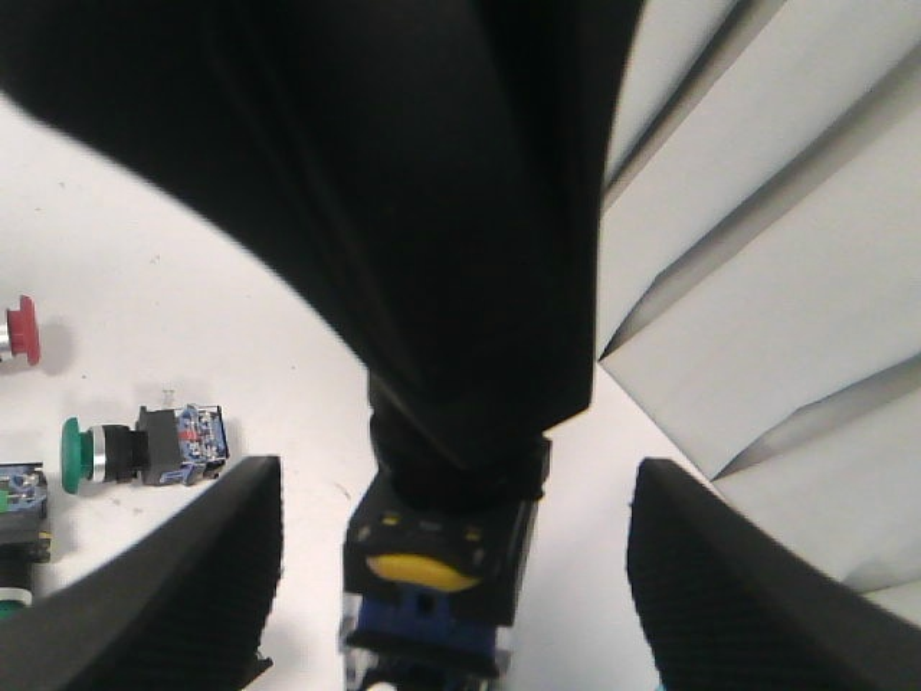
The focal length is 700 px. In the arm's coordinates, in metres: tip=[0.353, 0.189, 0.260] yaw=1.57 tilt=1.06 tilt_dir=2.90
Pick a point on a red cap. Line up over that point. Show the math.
Red cap: at (20, 320)
Where the gripper would land: (469, 521)
Offset right in the picture: about -0.143 m
Offset up in the picture: about 0.189 m
Picture right, in the arm's axes = (cos(yaw), sin(yaw)) = (cos(1.57), sin(1.57)) = (0.001, 1.000)
Picture up, in the arm's axes = (-sin(yaw), cos(yaw)) = (-1.000, 0.001)
Move = offset right * picture right + offset up * picture up = -0.143 * (0.001, 1.000) + 0.189 * (-1.000, 0.001) = (-0.189, -0.143) m
New position = tip + move = (0.353, 0.189) + (-0.189, -0.143) = (0.164, 0.046) m
Distance to move = sqrt((-0.189)^2 + (-0.143)^2) = 0.237 m
Lined up to begin with (within 0.02 m)? 0.237 >= 0.02, so no
